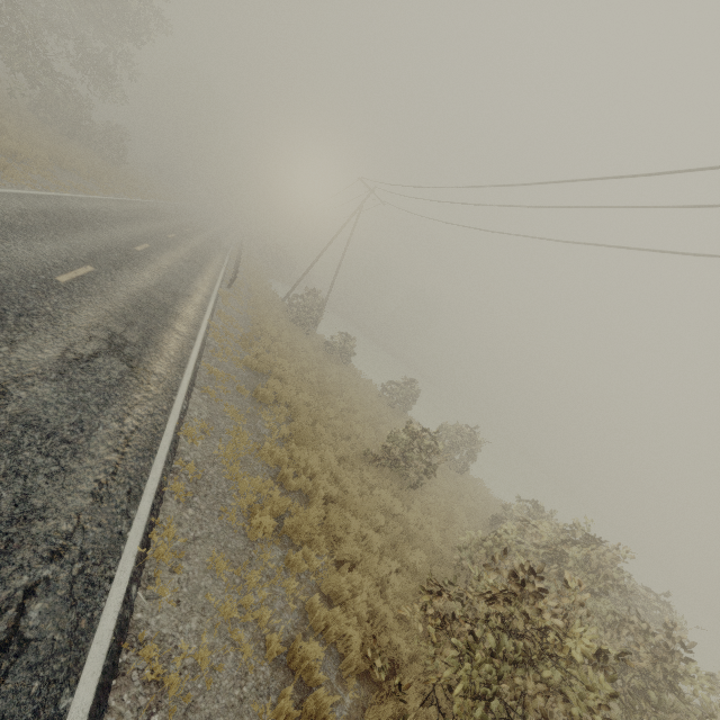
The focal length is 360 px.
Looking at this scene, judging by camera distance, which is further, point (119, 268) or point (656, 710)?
point (119, 268)

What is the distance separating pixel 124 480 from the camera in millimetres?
5480

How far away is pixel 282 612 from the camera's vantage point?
5.59 meters

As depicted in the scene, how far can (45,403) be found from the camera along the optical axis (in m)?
5.64

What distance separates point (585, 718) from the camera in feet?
15.5

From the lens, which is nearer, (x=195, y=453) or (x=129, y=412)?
(x=129, y=412)

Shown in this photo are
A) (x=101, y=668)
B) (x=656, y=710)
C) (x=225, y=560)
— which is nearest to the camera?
(x=101, y=668)

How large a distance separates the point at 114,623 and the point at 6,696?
979 millimetres

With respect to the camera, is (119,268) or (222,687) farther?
(119,268)

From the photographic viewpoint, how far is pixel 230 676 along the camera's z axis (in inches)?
172

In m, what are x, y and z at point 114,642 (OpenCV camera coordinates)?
(-2.59, 2.98, 3.79)

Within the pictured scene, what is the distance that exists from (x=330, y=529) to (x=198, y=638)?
3.53m

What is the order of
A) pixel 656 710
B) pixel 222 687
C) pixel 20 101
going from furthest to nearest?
pixel 20 101 > pixel 656 710 > pixel 222 687

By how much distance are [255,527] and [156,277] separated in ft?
38.8

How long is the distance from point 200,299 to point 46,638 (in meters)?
14.1

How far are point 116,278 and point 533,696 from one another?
14.1 meters

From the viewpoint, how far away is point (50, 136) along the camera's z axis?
24.0 metres

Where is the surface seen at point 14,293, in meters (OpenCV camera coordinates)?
(-7.12, -1.38, 7.41)

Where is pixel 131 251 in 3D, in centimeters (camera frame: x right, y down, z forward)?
(-942, -447, 1482)

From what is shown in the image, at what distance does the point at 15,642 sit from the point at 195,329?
408 inches

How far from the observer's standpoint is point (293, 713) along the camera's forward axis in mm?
4293
